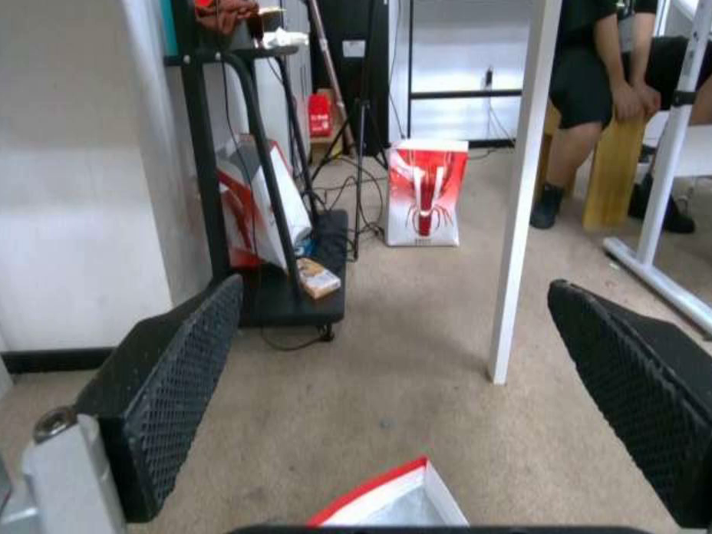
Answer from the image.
The actual distance between the spot at (255, 489) and the spot at (80, 275) is close to 0.601 meters.
The depth of the spot at (414, 97) is 2.571 meters.
The spot at (80, 275) is at a depth of 0.912 meters.
The estimated depth of the spot at (255, 489) from the camera is 0.712 meters.
